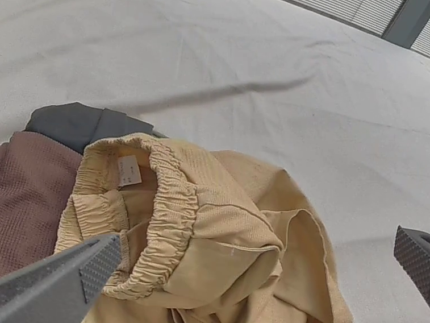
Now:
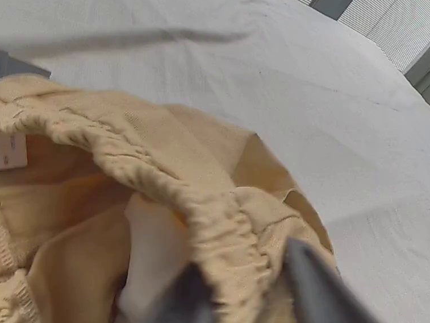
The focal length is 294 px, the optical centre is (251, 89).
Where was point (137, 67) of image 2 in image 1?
[212, 117]
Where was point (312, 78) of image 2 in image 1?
[365, 115]
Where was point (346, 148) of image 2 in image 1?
[385, 180]
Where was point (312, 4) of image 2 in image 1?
[384, 34]
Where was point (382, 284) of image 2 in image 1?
[392, 296]
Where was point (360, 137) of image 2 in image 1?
[405, 170]
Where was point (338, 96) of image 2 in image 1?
[390, 132]
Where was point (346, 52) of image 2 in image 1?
[411, 84]
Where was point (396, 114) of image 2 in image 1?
out of view
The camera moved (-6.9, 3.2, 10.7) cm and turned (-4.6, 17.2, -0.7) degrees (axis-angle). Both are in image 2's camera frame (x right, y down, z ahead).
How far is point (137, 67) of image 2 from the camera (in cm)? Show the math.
Same point in image 1: (212, 117)
Lens distortion: too large to triangulate
Estimated depth: about 32.6 cm
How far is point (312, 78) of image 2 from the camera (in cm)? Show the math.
Same point in image 1: (365, 115)
Lens distortion: too large to triangulate
Estimated depth: about 62.1 cm
